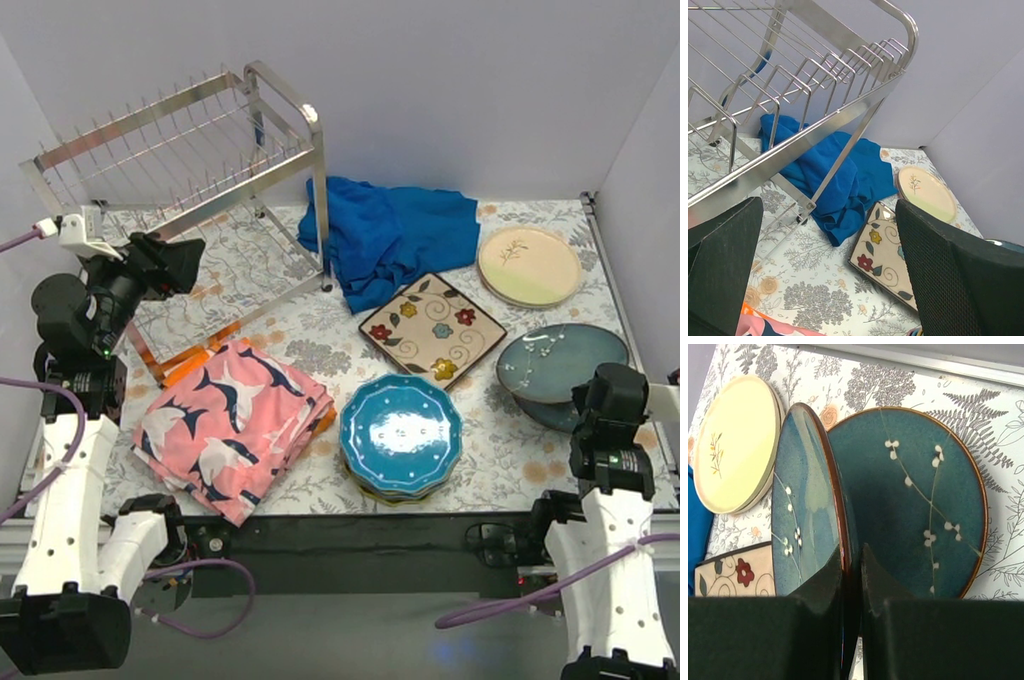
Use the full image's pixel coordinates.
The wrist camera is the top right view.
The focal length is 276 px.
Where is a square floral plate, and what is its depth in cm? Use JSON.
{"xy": [880, 252], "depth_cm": 60.4}
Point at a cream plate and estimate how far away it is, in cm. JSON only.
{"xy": [924, 192], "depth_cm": 81.6}
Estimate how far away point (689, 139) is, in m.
0.584
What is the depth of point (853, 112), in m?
0.239
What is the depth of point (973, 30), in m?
0.689
